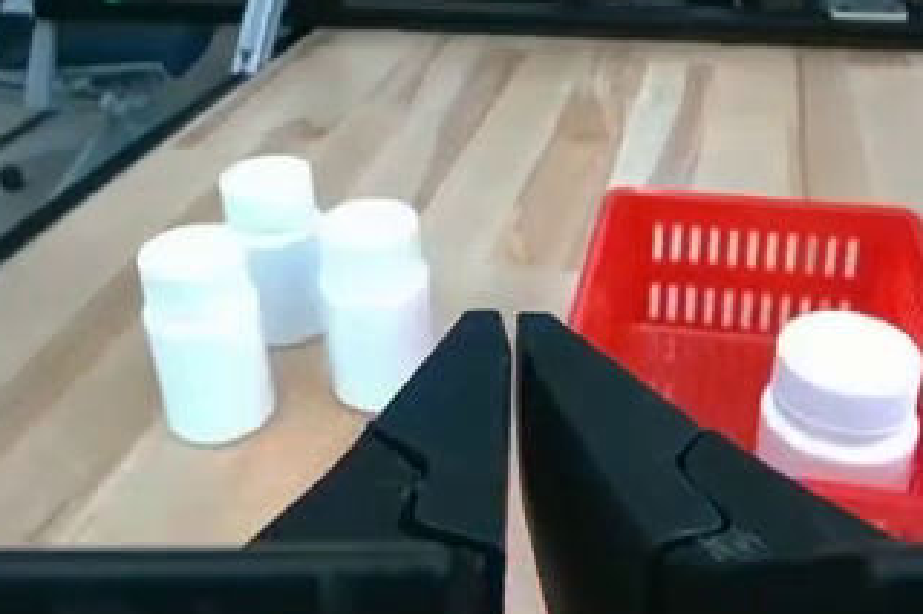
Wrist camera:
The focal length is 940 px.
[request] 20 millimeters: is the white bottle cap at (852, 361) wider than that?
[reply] Yes
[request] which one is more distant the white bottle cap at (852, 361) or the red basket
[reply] the red basket
